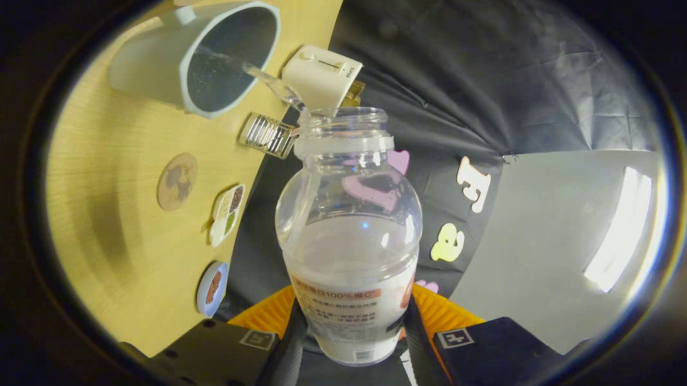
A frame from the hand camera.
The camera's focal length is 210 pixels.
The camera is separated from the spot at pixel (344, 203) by 8 cm.
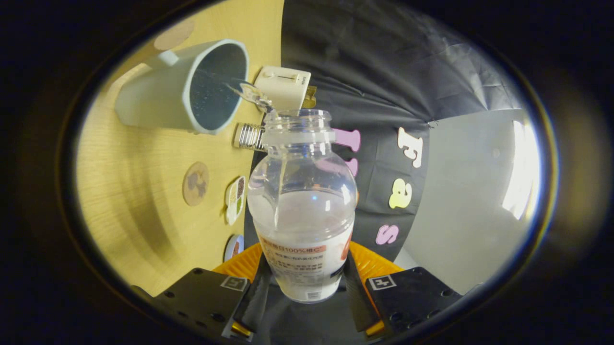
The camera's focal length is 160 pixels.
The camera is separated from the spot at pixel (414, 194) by 114 cm.
